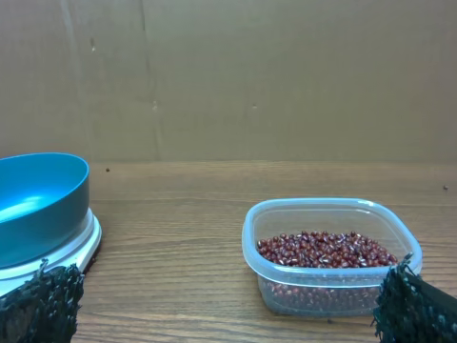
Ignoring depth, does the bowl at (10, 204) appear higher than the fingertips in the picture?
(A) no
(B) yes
B
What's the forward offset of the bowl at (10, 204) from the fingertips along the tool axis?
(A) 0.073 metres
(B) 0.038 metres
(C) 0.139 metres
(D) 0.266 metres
D
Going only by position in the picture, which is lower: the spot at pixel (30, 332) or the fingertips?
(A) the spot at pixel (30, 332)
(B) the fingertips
A
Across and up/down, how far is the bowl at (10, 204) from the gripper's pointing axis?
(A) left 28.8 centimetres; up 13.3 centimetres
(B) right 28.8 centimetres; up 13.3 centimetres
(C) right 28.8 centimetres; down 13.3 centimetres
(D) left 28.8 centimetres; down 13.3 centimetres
D
